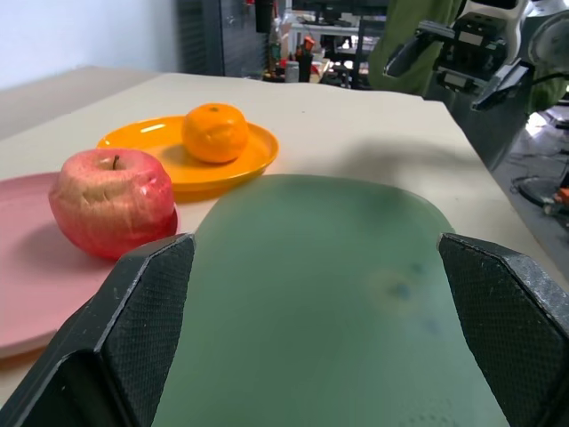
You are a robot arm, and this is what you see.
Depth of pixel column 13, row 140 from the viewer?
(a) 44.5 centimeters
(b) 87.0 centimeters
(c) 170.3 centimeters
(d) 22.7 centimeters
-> (a)
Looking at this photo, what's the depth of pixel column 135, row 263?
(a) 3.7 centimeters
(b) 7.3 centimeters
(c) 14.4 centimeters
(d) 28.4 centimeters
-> (b)
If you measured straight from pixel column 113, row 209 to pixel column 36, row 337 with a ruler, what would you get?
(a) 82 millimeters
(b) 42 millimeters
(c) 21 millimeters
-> (a)
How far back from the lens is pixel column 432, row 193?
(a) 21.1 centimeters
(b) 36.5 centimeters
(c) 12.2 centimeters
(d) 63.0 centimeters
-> (b)
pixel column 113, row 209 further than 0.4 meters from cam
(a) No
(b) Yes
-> (a)
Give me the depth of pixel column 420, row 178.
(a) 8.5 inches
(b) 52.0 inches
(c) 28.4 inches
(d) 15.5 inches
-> (d)
